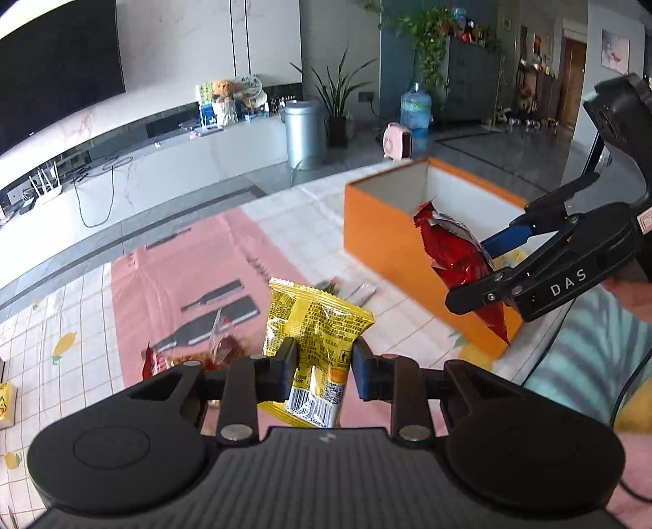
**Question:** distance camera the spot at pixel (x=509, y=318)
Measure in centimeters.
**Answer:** About 28.4 cm.

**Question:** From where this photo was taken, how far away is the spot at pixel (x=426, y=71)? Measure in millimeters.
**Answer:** About 2206 mm.

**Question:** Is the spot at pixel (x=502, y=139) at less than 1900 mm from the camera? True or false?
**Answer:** False.

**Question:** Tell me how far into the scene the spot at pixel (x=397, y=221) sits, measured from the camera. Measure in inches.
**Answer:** About 14.4 in.

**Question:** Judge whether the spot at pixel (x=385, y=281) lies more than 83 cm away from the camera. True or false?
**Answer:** False.

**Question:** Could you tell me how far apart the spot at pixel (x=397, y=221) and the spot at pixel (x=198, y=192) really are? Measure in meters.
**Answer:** About 1.550 m.

